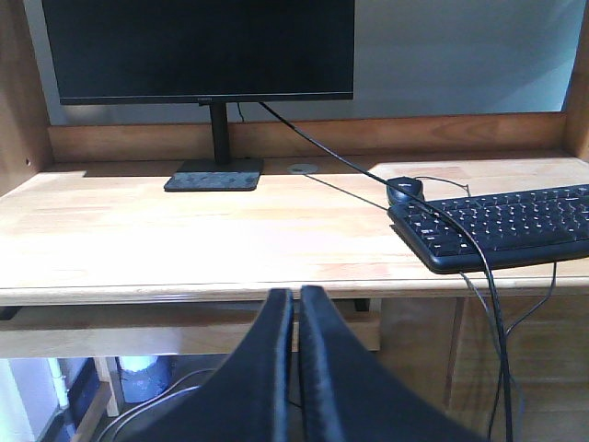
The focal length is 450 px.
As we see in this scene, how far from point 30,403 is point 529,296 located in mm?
1096

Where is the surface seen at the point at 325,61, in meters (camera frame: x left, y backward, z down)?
(-0.052, -0.826, -0.262)

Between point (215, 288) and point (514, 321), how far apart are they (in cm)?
37.7

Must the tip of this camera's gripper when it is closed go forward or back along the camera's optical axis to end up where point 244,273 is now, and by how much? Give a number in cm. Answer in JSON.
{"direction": "forward", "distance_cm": 46.1}

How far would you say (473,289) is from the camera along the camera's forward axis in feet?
1.784

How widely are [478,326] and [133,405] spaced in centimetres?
111.5

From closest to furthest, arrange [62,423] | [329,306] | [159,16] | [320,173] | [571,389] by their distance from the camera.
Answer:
1. [329,306]
2. [571,389]
3. [159,16]
4. [320,173]
5. [62,423]

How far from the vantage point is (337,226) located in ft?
2.294

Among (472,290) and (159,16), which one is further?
(159,16)

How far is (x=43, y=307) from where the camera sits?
59.6 cm

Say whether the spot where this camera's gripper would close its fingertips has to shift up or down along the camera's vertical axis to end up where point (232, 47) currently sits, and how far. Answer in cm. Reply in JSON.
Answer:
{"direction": "up", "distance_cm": 31.4}

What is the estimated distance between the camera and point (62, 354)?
1.983 ft

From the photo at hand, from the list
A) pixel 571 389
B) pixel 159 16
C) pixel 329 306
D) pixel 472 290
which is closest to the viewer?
pixel 329 306

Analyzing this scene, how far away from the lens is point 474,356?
0.613 m

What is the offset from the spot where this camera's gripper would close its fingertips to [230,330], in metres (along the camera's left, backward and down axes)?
(0.085, -0.470, 0.129)

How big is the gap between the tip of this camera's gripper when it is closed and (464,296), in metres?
0.490

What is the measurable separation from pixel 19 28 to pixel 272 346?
1054mm

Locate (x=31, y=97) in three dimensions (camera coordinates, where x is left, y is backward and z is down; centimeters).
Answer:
(54.7, -95.0, -22.6)

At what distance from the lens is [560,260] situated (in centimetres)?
58.0

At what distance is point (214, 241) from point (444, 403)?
0.406 metres

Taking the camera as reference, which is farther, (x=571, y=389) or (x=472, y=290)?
(x=571, y=389)

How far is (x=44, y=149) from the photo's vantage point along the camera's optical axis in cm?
100.0

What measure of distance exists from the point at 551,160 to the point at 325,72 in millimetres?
513

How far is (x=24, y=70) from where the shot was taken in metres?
0.925

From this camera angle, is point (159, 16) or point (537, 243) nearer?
point (537, 243)

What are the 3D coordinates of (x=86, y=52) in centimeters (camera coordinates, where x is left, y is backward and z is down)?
(36.9, -81.0, -27.3)

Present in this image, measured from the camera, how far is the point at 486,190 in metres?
0.815
